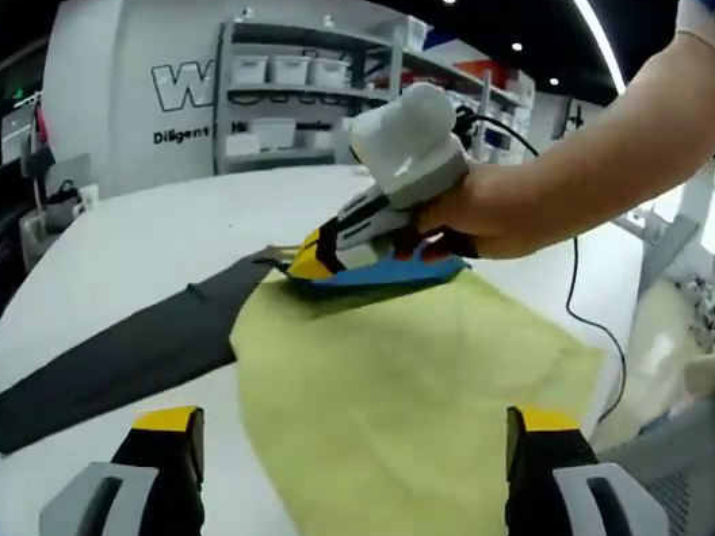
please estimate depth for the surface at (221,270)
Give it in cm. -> 36.0 centimeters
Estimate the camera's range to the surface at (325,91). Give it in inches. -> 78.3 inches
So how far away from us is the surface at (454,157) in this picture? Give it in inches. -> 6.8 inches
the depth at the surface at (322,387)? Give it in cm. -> 21.5 centimeters
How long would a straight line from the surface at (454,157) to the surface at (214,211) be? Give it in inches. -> 22.1 inches
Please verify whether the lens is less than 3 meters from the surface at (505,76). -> no
